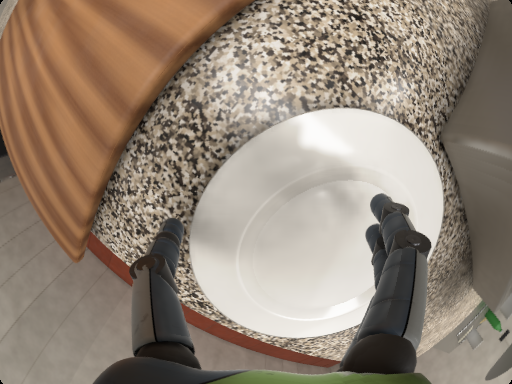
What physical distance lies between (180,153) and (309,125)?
0.104 meters

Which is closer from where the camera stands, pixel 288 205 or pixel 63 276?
pixel 288 205

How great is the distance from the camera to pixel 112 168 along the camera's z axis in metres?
0.146

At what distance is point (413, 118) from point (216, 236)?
0.213 meters

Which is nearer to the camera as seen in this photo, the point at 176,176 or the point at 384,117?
the point at 384,117

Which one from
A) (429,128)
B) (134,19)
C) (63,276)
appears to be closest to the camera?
(134,19)

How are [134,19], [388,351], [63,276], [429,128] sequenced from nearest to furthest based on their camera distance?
[388,351]
[134,19]
[429,128]
[63,276]

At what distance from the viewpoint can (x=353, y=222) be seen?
0.159 meters

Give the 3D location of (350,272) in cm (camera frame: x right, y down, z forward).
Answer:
(10.4, 8.8, 18.0)

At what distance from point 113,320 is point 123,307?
0.596 feet

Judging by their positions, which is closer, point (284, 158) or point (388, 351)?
point (388, 351)

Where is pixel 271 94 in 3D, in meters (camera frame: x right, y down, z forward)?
(0.012, -0.074, 0.132)

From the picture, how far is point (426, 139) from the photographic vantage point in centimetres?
13.3

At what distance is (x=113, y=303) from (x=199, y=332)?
0.931 metres

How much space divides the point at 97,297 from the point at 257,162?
6.453 ft

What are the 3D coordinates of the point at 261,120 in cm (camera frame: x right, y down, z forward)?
(0.4, -5.5, 13.9)

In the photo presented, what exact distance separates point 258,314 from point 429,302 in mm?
350

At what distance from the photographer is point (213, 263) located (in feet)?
0.543

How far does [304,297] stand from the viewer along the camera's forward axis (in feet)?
0.634

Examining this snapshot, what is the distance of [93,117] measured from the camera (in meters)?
0.115

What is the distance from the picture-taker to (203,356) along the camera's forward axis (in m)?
1.360

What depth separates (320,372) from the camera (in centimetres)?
190.0

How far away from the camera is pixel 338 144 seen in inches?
5.00
